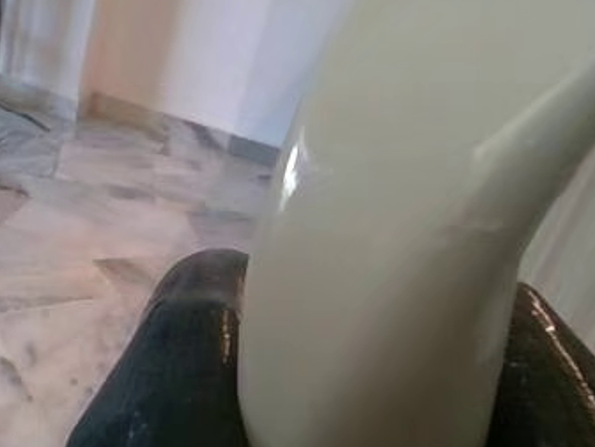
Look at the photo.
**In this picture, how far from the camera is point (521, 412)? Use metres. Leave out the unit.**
0.061

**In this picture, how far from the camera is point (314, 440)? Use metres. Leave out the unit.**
0.055

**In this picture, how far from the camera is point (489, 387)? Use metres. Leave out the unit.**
0.056

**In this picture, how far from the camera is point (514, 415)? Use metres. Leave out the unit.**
0.062

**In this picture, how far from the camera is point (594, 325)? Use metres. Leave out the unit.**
0.770

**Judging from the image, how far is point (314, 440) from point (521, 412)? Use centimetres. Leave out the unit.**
1.9

